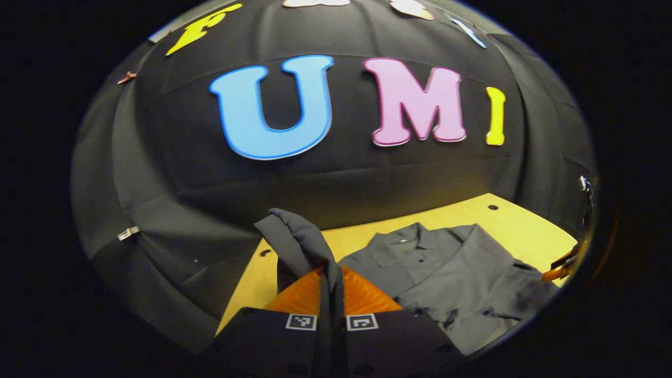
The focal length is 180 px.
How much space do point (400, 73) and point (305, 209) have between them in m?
0.559

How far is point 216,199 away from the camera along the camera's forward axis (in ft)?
1.549

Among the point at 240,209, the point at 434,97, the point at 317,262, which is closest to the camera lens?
the point at 317,262

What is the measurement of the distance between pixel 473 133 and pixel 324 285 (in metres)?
0.687

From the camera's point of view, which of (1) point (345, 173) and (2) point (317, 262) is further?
(1) point (345, 173)

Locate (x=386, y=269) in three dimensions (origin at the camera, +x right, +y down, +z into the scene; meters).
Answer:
(0.125, 0.226, 0.384)

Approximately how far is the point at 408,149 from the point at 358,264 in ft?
1.302

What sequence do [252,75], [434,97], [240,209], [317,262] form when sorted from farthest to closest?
1. [240,209]
2. [434,97]
3. [252,75]
4. [317,262]

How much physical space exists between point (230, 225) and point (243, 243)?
3.94 inches

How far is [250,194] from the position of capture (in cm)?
49.5

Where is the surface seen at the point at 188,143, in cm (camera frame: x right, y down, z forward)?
(-42.8, -15.2, 36.5)

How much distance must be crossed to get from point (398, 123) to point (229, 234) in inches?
27.97

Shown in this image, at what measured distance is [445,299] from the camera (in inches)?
9.31

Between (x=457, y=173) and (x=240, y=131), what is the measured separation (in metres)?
0.730

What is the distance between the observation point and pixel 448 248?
15.47 inches

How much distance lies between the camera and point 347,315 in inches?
2.61

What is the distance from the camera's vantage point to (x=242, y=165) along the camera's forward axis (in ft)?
1.431

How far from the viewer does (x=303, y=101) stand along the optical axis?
388 millimetres

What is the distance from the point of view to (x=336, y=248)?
0.524 meters

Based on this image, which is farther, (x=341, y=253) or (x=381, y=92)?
(x=341, y=253)

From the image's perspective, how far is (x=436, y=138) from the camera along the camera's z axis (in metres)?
0.466

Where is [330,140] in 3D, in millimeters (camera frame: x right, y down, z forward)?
(-14, -146, 447)
